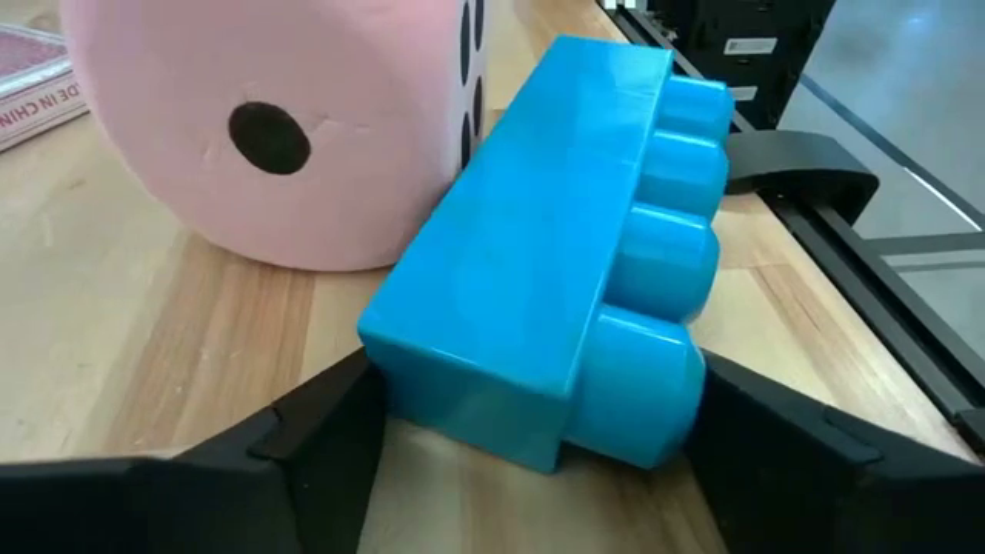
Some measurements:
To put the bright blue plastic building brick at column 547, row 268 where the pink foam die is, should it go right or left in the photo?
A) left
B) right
A) left
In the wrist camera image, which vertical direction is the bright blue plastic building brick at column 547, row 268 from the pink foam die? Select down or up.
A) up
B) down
B) down
